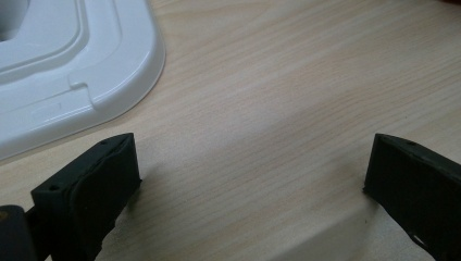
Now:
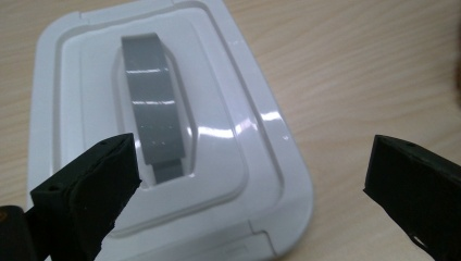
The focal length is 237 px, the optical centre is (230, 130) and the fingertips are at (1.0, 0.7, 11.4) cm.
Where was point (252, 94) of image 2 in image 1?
out of view
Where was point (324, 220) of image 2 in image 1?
[176, 81]
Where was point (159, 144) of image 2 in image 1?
out of view
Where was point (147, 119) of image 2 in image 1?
out of view
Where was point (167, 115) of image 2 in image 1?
out of view
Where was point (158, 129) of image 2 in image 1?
out of view
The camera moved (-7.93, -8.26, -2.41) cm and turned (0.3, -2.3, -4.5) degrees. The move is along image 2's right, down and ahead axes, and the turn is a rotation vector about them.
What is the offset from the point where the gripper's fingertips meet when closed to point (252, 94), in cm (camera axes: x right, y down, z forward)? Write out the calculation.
Same point in image 1: out of view, so can't triangulate
Depth by eye ≈ 17.5 cm
Right of the camera = (x - centre x) * depth / focal length = (252 - 230) * 17.5 / 237 = 1.6 cm
Down from the camera = (y - centre y) * depth / focal length = (94 - 130) * 17.5 / 237 = -2.7 cm
From the fingertips = (right, down, depth) - fingertips = (1.6, -2.7, 17.5) - (1.0, 0.7, 11.4) = (0.6, -3.4, 6.1) cm
Between the fingers? no
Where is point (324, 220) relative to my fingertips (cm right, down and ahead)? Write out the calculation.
Same point in image 1: (176, 81)
Lens distortion: small
Without the rotation = (176, 81) rotated by (-0.3, 2.3, 4.5) degrees = (190, 79)
Disparity in y = 79 - 220 = -141 px
Pixels from centre = 79 - 130 = -51 px
Depth = (focal length * move down - pixels from centre * move ahead) / disparity = (237 * (-8.26) - (-51) * (-2.41)) / (-141) = (-1957.62 - 122.91) / (-141) = -2080.53 / (-141) = 14.8 cm
Right of the camera = (x - centre x) * depth / focal length = (324 - 230) * 14.8 / 237 = 5.9 cm
Down from the camera = (y - centre y) * depth / focal length = (220 - 130) * 14.8 / 237 = 5.6 cm
From the fingertips = (right, down, depth) - fingertips = (5.9, 5.6, 14.8) - (1.0, 0.7, 11.4) = (4.9, 4.9, 3.4) cm
Between the fingers? no
